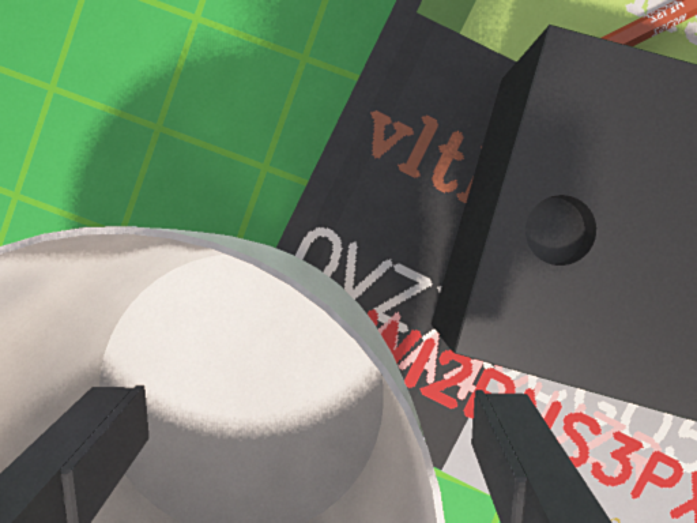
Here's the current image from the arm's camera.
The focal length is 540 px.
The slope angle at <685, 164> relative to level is 0 degrees.
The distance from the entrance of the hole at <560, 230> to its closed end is 0.8 cm.
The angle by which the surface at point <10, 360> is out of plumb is 3 degrees.
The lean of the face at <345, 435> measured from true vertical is 90 degrees.
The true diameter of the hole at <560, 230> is 2.0 cm.
